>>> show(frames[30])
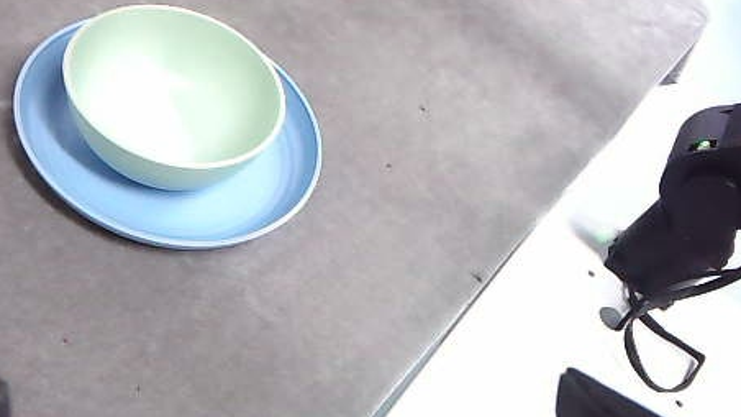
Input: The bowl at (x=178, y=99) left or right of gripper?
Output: left
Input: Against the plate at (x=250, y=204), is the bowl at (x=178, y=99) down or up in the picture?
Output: up
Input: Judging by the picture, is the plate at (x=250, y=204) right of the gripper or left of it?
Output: left
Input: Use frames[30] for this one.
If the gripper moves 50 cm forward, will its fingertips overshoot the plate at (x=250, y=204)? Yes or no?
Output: yes
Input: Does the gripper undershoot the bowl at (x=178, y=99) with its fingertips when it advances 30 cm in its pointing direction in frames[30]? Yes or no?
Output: yes
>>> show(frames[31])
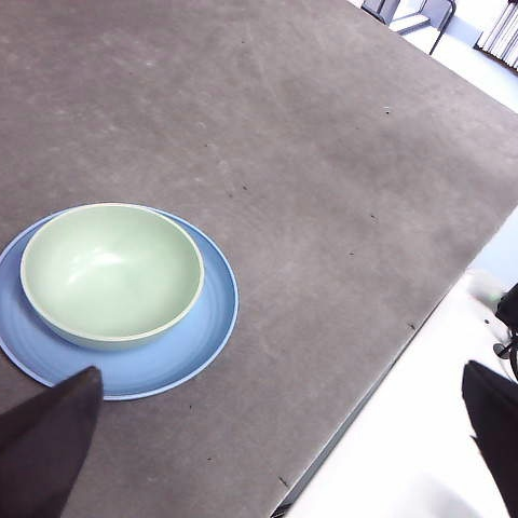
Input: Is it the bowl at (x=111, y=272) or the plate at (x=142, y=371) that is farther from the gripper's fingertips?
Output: the bowl
